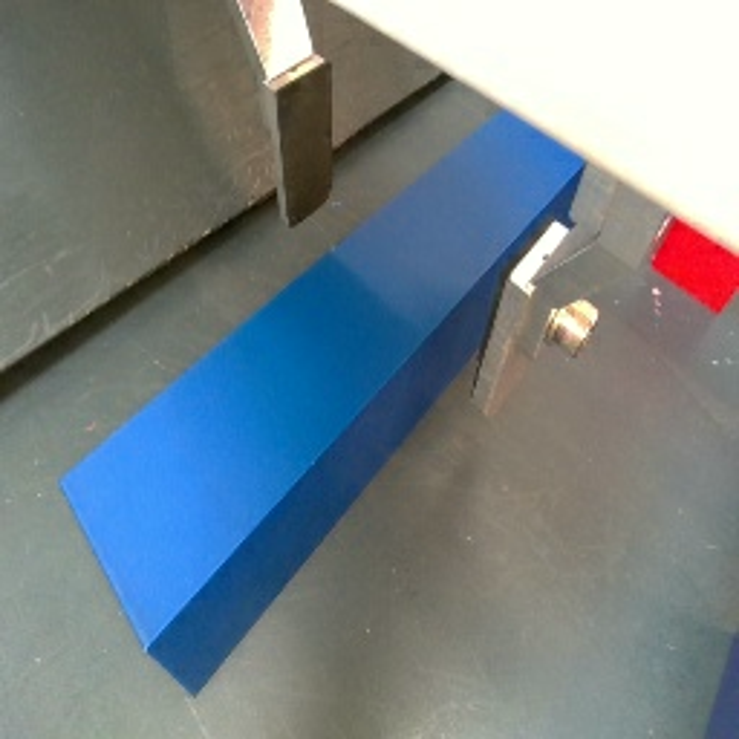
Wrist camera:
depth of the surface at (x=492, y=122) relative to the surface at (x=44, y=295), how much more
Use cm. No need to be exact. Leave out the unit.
3
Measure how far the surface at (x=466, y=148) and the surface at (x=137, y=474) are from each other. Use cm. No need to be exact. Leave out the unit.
14
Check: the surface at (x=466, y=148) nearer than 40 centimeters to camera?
yes
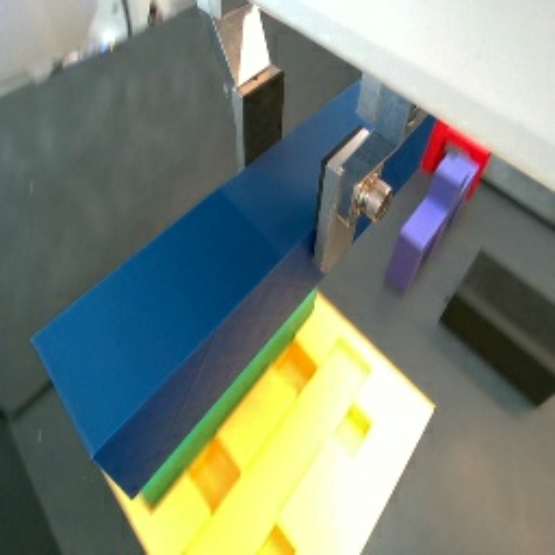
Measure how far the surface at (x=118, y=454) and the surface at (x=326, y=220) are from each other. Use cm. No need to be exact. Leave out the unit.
9
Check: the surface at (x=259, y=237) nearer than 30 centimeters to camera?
yes
